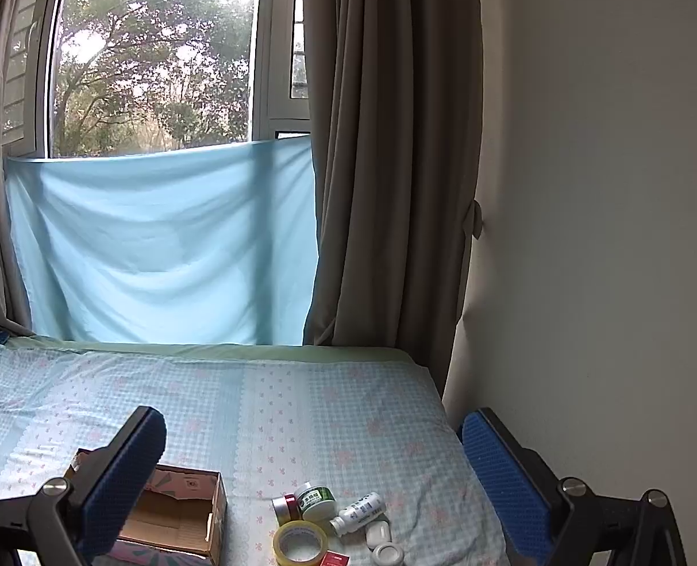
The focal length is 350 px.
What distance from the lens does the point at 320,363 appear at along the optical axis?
101.0cm

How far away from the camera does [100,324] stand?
1173 mm

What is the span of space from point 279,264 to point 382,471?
0.78m

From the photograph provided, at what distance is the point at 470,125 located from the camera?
0.89 m

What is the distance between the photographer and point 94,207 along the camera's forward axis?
3.318 ft

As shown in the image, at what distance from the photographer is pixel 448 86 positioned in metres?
0.87

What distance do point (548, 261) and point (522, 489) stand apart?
0.76 m

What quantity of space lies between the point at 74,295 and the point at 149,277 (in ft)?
1.28

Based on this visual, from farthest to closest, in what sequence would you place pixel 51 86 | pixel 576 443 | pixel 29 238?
1. pixel 29 238
2. pixel 51 86
3. pixel 576 443

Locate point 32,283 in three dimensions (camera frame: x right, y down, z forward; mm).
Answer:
(-1345, -32, 1059)

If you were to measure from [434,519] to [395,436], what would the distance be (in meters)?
0.24

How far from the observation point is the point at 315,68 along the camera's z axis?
0.85m

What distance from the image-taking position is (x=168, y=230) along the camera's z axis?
109.3 cm

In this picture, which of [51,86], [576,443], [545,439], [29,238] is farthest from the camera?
[29,238]

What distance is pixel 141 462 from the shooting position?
3.15 inches

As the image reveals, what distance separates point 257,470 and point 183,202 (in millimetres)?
878

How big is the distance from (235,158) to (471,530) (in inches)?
47.11

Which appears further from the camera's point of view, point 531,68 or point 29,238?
point 29,238

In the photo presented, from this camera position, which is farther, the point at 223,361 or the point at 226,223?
the point at 226,223

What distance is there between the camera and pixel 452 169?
957 mm

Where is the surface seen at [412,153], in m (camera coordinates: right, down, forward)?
(0.186, -0.369, 0.945)

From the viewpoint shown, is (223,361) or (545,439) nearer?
(545,439)

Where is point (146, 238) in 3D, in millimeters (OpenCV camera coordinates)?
(-701, -170, 1086)
